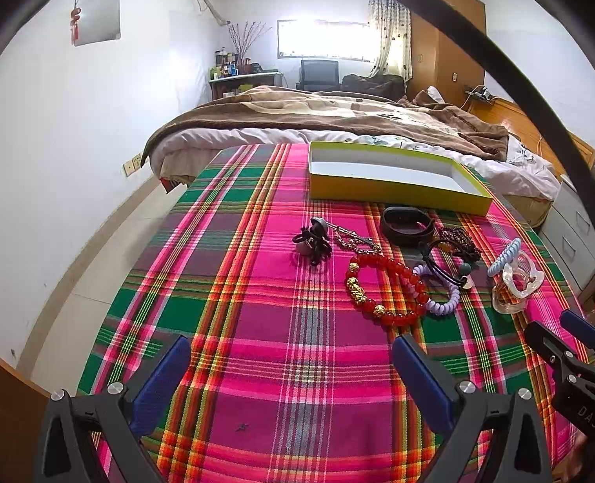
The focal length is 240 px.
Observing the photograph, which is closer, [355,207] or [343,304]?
[343,304]

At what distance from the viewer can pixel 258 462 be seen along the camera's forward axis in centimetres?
9.2

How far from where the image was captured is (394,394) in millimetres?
124

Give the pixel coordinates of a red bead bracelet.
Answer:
(385, 291)

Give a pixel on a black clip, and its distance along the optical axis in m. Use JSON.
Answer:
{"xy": [313, 240], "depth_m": 0.219}

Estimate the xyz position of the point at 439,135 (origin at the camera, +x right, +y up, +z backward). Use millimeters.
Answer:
(681, 531, -937)

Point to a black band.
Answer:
[406,224]

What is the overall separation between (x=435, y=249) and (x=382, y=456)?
8.24 inches

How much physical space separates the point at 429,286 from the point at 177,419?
0.226 m

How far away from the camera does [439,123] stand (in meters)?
1.288

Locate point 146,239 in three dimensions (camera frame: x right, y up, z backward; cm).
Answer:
(-79.0, 2.9, -109.4)

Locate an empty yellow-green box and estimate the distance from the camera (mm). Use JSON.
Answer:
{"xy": [396, 191], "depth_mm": 285}

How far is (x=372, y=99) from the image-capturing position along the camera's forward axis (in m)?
1.757

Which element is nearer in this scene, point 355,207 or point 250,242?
point 250,242

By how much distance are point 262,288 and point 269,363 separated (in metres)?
0.066

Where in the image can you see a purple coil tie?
(445, 300)

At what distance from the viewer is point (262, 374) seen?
13.8 centimetres

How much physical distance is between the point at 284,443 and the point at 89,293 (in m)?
1.205

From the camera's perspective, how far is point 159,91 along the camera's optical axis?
1382 millimetres

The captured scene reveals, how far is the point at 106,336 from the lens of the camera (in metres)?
0.147

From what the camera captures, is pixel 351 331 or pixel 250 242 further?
pixel 250 242

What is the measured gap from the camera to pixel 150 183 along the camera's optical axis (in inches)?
58.45
